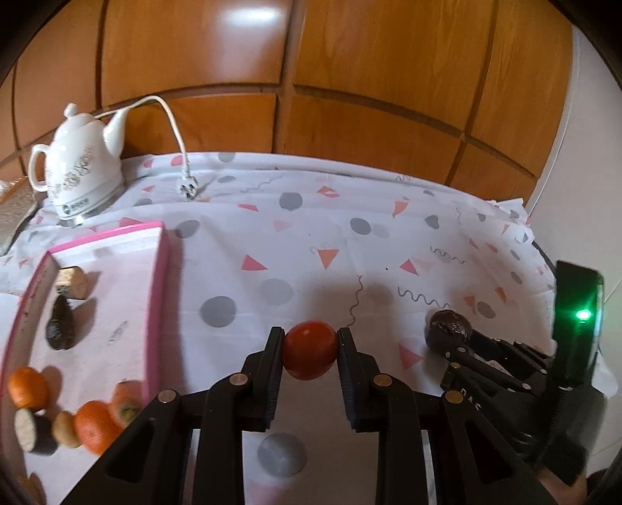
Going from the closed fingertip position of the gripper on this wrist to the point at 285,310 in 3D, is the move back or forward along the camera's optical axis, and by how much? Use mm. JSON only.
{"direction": "forward", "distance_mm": 68}

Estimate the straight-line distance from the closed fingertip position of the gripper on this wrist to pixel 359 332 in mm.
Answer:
81

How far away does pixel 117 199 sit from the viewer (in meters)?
0.291

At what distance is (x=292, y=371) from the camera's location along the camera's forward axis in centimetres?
10.7

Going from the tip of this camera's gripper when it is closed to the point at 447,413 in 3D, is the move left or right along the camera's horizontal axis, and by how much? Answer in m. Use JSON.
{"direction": "right", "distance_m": 0.044}

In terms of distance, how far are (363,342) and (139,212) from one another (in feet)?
0.985

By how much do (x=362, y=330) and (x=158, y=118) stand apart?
46.8 centimetres

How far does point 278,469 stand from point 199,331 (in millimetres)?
116

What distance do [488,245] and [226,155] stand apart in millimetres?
505

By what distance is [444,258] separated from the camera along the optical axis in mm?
302

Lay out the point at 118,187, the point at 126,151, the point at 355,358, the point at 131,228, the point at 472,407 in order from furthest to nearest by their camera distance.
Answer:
the point at 126,151
the point at 118,187
the point at 131,228
the point at 355,358
the point at 472,407

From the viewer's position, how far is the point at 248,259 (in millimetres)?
234

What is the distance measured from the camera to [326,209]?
0.321m

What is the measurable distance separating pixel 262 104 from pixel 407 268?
34.5cm

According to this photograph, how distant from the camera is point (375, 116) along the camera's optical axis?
14.02 inches

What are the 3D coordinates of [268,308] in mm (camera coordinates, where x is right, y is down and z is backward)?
(-34, 32, -197)

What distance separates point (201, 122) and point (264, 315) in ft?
1.184

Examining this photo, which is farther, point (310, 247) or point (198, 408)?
point (310, 247)

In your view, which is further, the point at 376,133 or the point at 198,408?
the point at 376,133

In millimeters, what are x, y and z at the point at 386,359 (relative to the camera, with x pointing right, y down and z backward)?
(64, 73, -181)

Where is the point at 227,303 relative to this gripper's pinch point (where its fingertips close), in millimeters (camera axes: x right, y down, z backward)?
(-68, -7, -61)

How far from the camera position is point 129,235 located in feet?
0.665

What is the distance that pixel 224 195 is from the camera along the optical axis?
0.309 meters

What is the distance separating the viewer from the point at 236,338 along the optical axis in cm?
17.0

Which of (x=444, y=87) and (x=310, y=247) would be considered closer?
(x=310, y=247)

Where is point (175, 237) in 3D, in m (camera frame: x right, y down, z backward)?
(-0.148, -0.037, -0.233)

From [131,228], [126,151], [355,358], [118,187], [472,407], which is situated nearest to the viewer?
[472,407]
